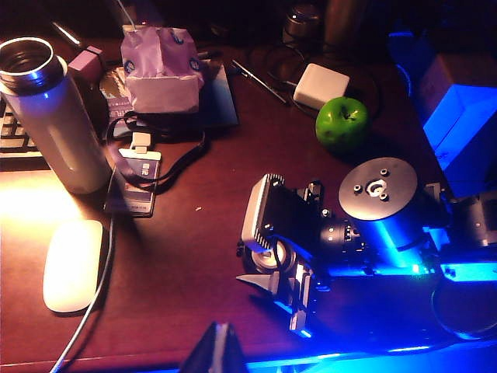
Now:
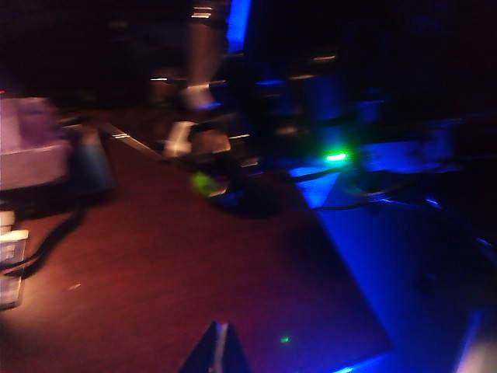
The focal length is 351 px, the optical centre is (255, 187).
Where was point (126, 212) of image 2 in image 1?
[246, 149]
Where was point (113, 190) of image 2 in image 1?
[235, 126]
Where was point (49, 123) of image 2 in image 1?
[186, 54]
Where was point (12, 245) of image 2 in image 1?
[147, 164]
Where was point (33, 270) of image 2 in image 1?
[163, 188]
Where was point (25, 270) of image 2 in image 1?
[156, 188]
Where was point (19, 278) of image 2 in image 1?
[151, 194]
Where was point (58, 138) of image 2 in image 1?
[193, 70]
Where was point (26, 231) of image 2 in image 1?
[159, 154]
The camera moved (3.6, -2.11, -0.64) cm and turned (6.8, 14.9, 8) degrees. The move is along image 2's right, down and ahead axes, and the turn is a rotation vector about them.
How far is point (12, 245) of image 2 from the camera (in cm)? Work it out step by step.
Match in image 1: (147, 164)
Lens distortion: small
Corrected for the turn = (147, 164) rotated by (-6.8, -14.9, -8) degrees = (36, 230)
Shift in x = 36 - 12 = 24 px
Pixels from centre = 36 - 255 = -219 px
Depth = (focal length * move right - pixels from centre * move ahead) / shift = (351 * 3.6 - (-219) * (-0.64)) / 24 = (1263.6 - 140.16) / 24 = 1123.44 / 24 = 46.8 cm
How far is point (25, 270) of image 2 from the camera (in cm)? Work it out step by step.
Match in image 1: (156, 188)
Lens distortion: small
Corrected for the turn = (156, 188) rotated by (-6.8, -14.9, -8) degrees = (50, 255)
Shift in x = 50 - 25 = 25 px
Pixels from centre = 50 - 255 = -205 px
Depth = (focal length * move right - pixels from centre * move ahead) / shift = (351 * 3.6 - (-205) * (-0.64)) / 25 = (1263.6 - 131.2) / 25 = 1132.4 / 25 = 45.3 cm
